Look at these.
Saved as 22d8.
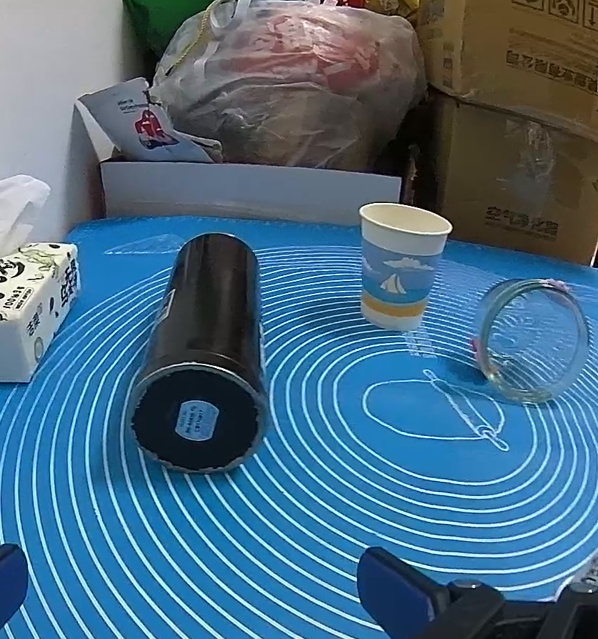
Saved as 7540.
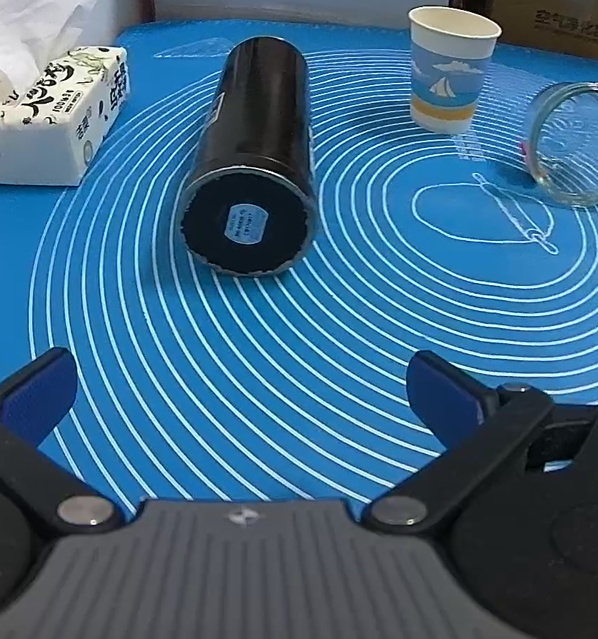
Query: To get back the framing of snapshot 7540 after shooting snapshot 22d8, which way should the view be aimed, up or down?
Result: Down.
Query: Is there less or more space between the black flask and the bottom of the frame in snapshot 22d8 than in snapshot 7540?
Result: Less.
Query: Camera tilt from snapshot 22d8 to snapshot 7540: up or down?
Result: Down.
